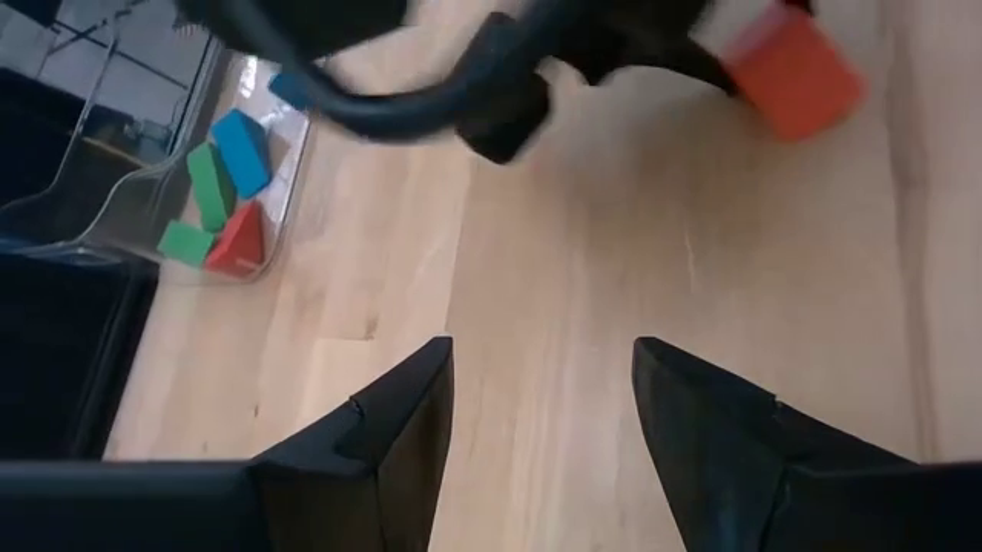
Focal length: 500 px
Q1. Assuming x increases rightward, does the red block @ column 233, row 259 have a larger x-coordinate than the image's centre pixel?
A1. no

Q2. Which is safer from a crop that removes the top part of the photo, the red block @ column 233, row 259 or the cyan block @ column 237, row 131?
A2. the red block

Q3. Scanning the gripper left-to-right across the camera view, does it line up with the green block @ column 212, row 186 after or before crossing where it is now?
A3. before

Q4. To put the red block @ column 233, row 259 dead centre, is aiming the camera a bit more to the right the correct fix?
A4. no

